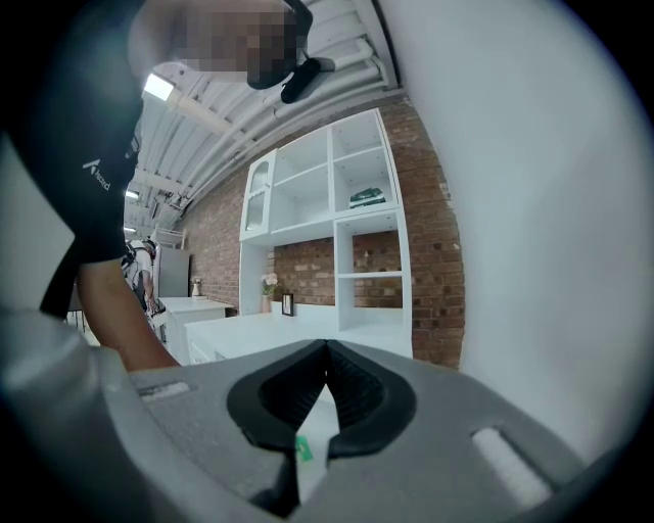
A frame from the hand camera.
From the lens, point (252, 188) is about 102.7 centimeters away.
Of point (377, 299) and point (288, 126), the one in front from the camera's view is point (377, 299).
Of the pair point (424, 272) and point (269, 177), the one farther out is point (269, 177).
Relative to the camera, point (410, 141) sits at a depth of 86.5 centimeters.
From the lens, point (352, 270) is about 83.1 centimeters away.
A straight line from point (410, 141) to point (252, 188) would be 119.9 centimeters long.
